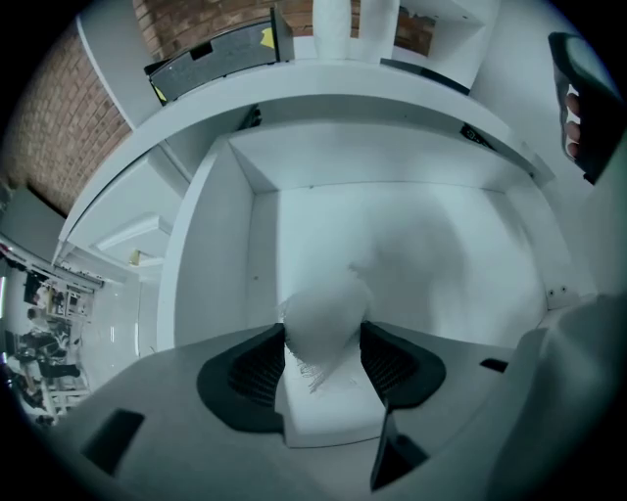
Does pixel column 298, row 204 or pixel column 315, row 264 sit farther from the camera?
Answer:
Pixel column 298, row 204
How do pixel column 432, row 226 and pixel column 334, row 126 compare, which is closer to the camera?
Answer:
Pixel column 334, row 126
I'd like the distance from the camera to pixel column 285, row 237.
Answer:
15.2 centimetres
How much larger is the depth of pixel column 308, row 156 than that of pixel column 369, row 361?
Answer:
6.1 centimetres
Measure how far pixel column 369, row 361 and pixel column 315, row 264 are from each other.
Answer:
9.2 centimetres
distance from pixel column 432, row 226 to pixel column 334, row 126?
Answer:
15.3 centimetres
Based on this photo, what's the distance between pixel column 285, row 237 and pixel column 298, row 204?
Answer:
4.3 centimetres
